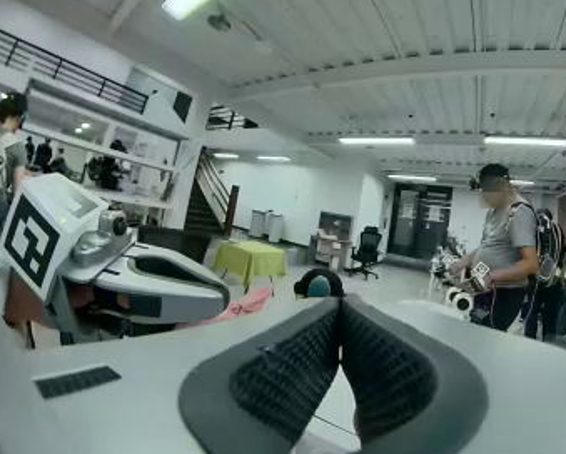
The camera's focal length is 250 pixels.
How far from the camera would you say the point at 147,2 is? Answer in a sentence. The z-distance from the camera to the point at 147,2 is 1.98 metres.
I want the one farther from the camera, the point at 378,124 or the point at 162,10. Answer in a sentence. In terms of distance to the camera, between the point at 378,124 and the point at 162,10 the larger belongs to the point at 378,124.
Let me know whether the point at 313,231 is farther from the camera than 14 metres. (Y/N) N.
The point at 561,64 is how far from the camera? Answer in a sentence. The picture puts the point at 561,64 at a depth of 1.02 metres.
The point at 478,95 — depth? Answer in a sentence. The point at 478,95 sits 2.20 metres from the camera.
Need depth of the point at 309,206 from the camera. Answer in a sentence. In camera coordinates, the point at 309,206 has a depth of 5.80 metres.
